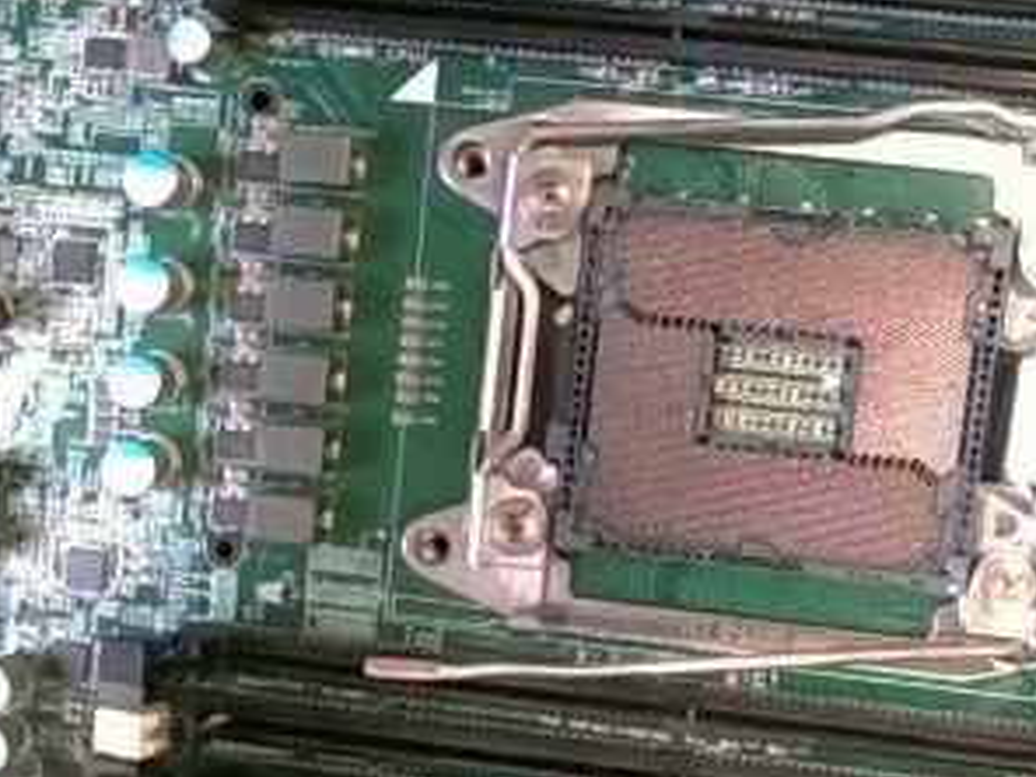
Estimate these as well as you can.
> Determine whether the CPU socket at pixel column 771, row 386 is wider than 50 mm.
yes
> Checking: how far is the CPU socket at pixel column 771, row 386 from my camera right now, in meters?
0.196
